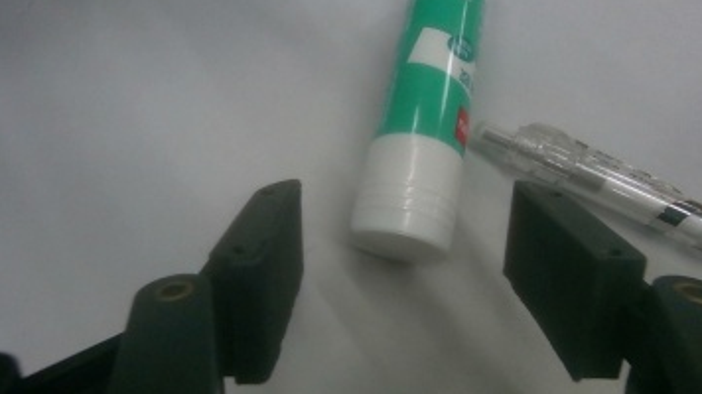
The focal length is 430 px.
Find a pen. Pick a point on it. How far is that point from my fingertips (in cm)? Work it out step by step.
Where the fingertips would meet: at (400, 206), depth ≈ 11.2 cm
Pen: at (539, 148), depth ≈ 12.7 cm
Ahead = object depth - fingertip depth = 12.7 - 11.2 = 1.5 cm
Right of the fingertips ≈ 4.3 cm
Down from the fingertips ≈ -1.6 cm
Straight-line distance = √(ahead² + right² + down²) = √(1.5² + 4.3² + (-1.6)²) = 4.8 cm
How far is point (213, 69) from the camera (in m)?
0.145
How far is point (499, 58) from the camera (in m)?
0.147
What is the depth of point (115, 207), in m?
0.127
